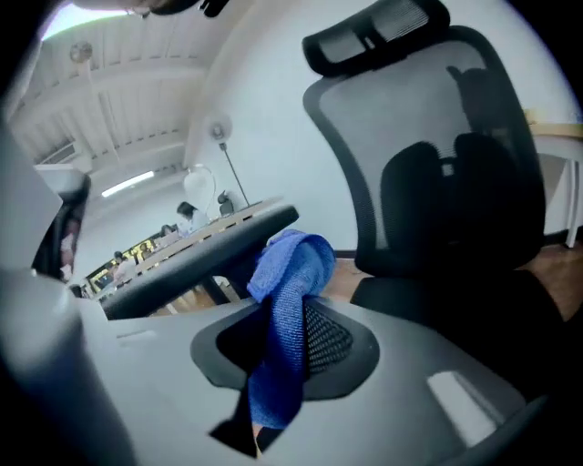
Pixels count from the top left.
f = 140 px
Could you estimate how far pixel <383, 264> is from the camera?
About 259 mm.
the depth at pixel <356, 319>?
About 63 mm.
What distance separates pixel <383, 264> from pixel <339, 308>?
About 249 mm.
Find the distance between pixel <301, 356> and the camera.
About 86 mm.
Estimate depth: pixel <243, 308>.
About 78 mm.
